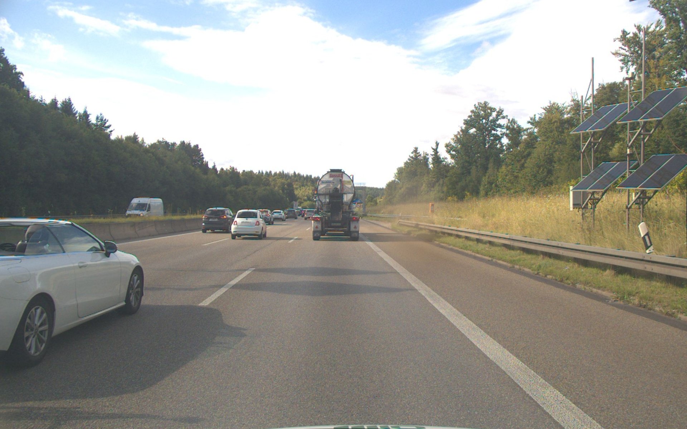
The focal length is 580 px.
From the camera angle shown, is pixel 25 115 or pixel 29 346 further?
pixel 25 115

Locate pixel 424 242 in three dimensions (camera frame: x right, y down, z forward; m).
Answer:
(3.66, 1.48, 28.00)

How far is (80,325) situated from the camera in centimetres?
669

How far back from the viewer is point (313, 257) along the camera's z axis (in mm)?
19086

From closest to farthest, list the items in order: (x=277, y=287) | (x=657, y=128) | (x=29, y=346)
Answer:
(x=29, y=346) → (x=277, y=287) → (x=657, y=128)

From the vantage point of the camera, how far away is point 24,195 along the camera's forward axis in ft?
197

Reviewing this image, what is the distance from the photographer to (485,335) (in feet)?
23.4

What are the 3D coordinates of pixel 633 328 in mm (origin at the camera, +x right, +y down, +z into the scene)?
(3737, 1476, 7604)

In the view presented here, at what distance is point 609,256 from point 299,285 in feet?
21.3

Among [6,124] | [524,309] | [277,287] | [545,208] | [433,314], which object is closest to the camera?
[433,314]

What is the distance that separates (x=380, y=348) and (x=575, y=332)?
9.07ft

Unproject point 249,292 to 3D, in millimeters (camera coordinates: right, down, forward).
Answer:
(-1855, 1455, 10818)

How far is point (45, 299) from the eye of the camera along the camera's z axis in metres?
5.80

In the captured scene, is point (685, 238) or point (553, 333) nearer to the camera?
point (553, 333)

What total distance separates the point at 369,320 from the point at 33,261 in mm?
4194

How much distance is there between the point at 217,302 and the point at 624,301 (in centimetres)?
707

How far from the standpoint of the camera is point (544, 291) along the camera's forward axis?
1113cm

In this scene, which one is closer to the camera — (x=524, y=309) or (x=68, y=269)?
(x=68, y=269)

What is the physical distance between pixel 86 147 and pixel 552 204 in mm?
62410

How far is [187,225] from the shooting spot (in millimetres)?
41891

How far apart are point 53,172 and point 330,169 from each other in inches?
1781

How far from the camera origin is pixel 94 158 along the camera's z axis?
72906mm

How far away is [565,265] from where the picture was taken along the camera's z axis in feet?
48.2
